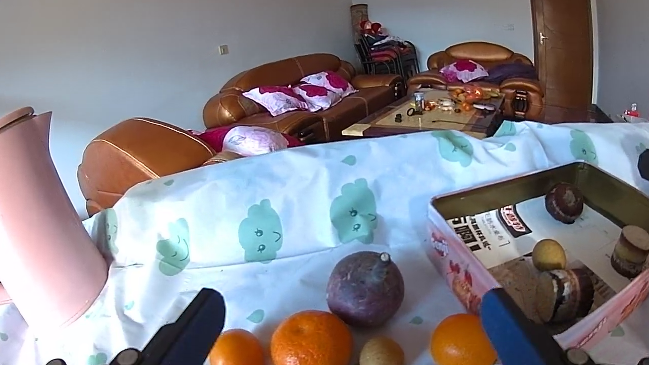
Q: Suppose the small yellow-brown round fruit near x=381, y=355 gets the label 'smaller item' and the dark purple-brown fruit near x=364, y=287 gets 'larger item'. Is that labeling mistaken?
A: no
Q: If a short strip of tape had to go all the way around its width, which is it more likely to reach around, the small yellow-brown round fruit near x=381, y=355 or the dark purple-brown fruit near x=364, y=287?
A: the small yellow-brown round fruit
